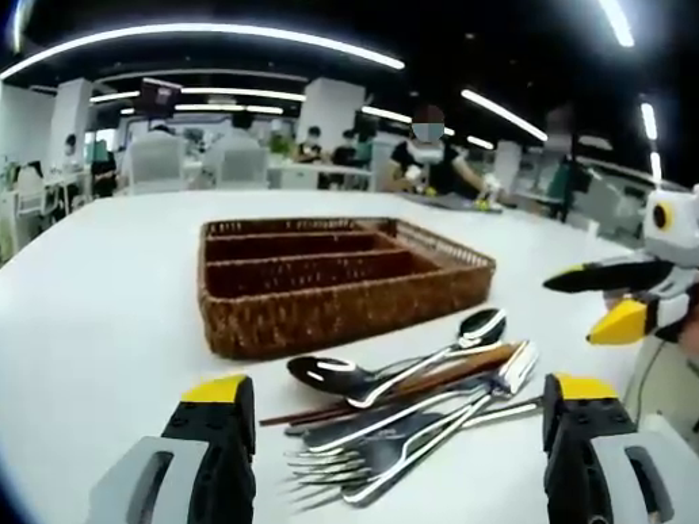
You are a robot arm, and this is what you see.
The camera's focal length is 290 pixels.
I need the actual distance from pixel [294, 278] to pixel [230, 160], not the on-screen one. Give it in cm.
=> 200.2 centimeters.
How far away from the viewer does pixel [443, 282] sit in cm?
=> 29.5 centimeters.
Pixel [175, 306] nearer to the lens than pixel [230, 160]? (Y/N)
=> Y.
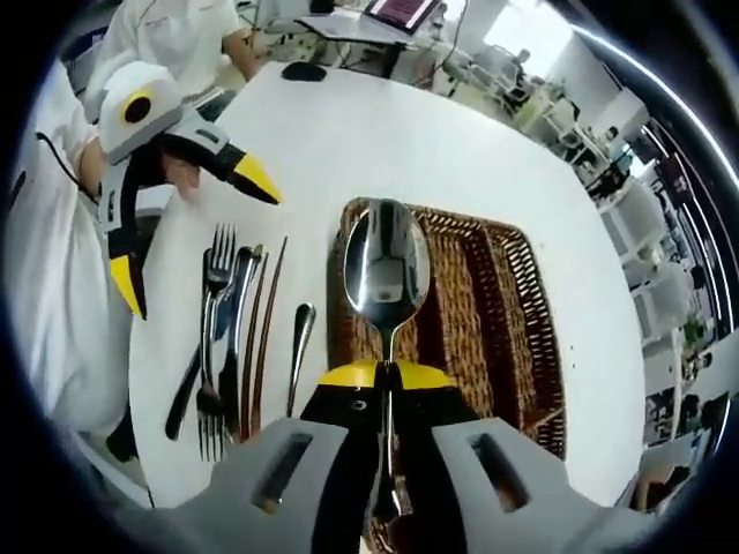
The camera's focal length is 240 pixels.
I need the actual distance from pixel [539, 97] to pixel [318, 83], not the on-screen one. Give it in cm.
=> 373.8 centimeters.
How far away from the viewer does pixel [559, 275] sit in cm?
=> 37.5 centimeters.
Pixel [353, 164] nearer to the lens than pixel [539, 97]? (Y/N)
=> Y.
